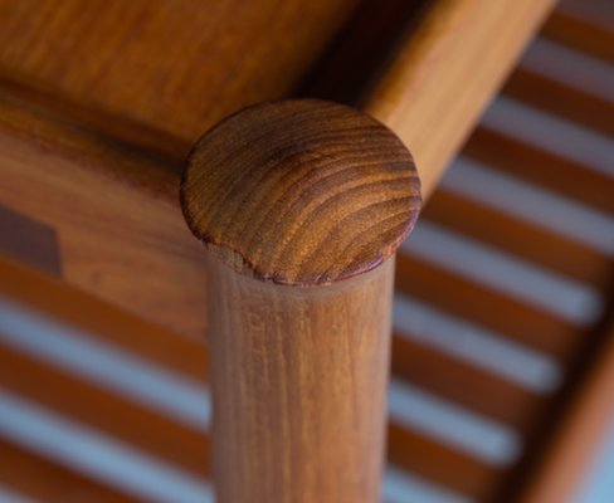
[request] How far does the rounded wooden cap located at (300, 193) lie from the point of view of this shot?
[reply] 15.2 inches.
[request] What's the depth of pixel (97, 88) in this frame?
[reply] 17.7 inches.
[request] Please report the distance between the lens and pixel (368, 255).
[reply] 15.0 inches.
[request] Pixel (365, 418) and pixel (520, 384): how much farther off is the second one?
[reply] 5.5 inches.
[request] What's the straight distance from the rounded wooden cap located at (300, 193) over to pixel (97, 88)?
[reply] 3.2 inches.
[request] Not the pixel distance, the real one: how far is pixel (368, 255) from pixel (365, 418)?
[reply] 2.5 inches.
